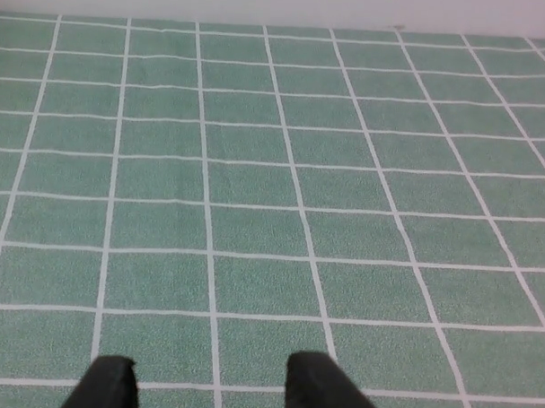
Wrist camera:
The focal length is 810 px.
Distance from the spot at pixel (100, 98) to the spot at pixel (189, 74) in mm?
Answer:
66
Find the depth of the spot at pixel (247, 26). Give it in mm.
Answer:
591
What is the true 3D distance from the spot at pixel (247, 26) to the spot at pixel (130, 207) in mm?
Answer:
239
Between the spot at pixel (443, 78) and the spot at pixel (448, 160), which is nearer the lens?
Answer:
spot at pixel (448, 160)
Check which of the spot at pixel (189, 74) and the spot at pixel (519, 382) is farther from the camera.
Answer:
spot at pixel (189, 74)
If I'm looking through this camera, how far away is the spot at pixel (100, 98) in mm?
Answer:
482
